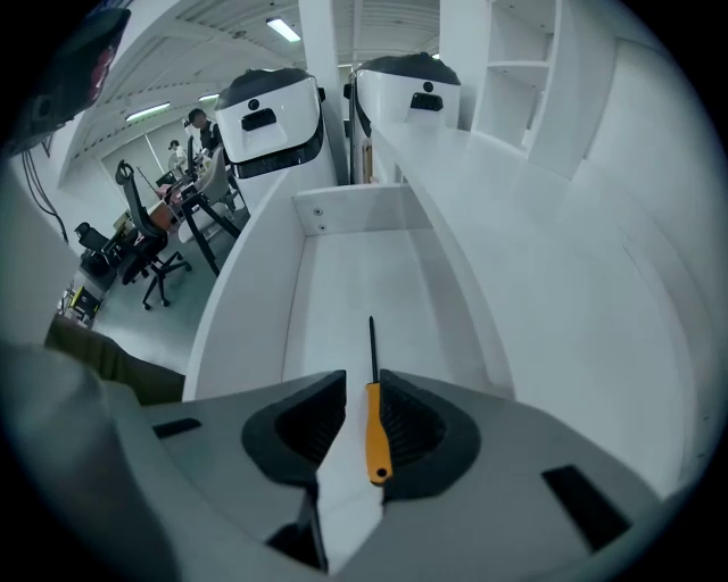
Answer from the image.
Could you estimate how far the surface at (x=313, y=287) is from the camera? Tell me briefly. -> Approximately 0.244m.
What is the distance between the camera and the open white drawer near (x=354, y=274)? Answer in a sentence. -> It's about 0.250m away.
